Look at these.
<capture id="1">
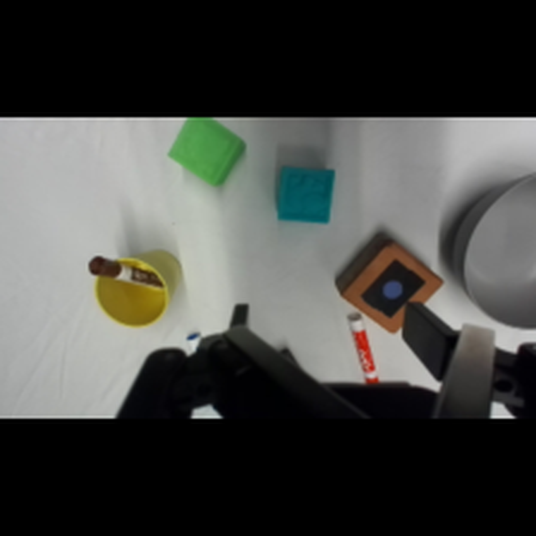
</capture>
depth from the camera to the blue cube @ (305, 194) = 12 inches
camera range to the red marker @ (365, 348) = 16 inches
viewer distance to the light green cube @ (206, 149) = 12 inches
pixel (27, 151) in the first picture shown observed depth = 14 inches
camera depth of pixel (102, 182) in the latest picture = 14 inches
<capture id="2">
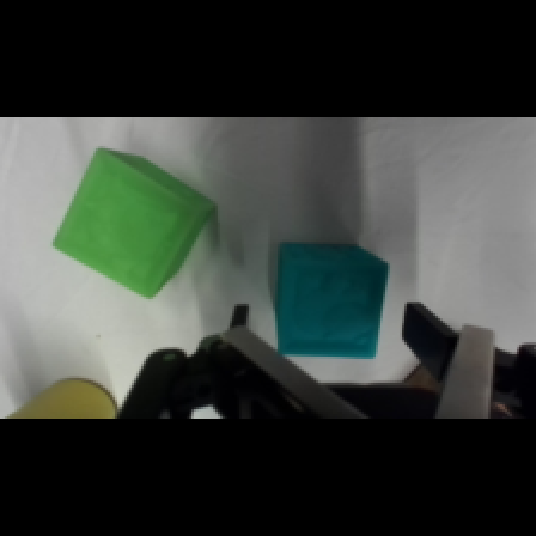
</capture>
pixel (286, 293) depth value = 6 inches
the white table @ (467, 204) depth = 8 inches
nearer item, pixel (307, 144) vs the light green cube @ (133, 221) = The light green cube @ (133, 221)
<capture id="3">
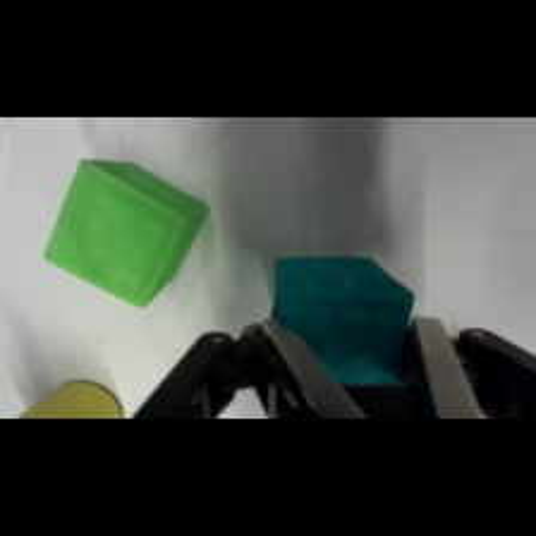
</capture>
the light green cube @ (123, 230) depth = 6 inches
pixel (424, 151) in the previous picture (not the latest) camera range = 7 inches
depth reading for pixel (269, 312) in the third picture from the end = 16 inches
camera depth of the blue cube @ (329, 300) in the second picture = 6 inches
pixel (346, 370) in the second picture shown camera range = 9 inches
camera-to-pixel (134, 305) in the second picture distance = 8 inches
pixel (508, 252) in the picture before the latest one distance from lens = 8 inches
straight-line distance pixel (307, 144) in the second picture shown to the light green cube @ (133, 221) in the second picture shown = 4 inches
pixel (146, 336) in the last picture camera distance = 8 inches
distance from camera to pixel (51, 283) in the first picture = 16 inches
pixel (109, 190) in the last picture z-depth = 5 inches
